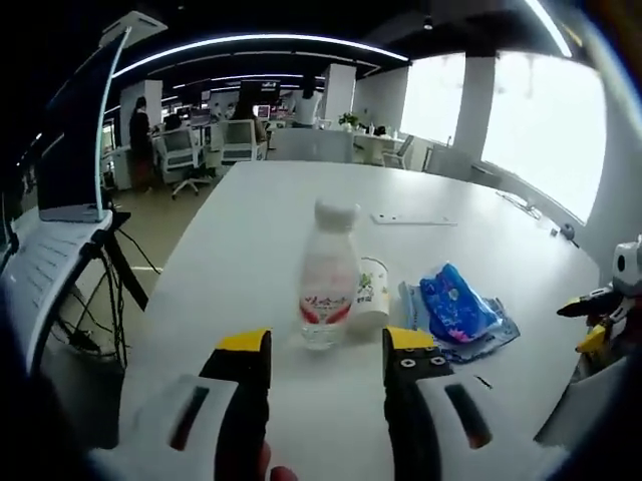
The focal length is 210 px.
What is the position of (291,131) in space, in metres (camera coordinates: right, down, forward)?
(-0.187, -0.562, 0.999)

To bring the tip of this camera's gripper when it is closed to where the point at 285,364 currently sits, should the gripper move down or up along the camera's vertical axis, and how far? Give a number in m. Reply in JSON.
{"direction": "down", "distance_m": 0.089}

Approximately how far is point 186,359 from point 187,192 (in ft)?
9.672

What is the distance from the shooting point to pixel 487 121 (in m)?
1.972

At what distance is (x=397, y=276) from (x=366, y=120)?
6.311 metres

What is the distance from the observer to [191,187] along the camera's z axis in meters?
2.570

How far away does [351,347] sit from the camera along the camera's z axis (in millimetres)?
231

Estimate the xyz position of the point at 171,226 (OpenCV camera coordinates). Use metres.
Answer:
(-1.579, -0.121, 1.717)

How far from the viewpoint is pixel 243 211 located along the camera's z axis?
1.596ft

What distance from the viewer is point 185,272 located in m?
0.295

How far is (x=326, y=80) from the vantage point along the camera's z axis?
15.566ft

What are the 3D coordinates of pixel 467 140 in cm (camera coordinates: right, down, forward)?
(209.3, -146.1, 238.9)

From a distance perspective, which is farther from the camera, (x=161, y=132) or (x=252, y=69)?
(x=252, y=69)

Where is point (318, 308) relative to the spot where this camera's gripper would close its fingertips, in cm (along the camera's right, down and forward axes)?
(-0.5, 0.8, 4.8)

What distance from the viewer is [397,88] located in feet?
12.959

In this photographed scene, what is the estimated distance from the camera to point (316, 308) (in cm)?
17.3

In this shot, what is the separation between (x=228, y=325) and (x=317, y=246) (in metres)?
0.177

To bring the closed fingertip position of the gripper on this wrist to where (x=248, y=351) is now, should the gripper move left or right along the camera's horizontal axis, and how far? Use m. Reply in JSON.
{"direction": "left", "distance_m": 0.033}

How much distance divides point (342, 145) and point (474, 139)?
2537 millimetres

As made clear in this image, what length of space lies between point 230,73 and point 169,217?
484.5 centimetres

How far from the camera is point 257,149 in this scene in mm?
2198

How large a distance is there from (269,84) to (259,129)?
113.9 cm

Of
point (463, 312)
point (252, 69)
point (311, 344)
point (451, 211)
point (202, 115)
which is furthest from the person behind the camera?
point (252, 69)

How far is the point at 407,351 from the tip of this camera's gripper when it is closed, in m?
0.062

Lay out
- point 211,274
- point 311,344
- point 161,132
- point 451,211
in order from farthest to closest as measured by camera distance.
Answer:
point 161,132
point 451,211
point 211,274
point 311,344

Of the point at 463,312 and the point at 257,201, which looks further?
the point at 257,201

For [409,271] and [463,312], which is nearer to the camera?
[463,312]
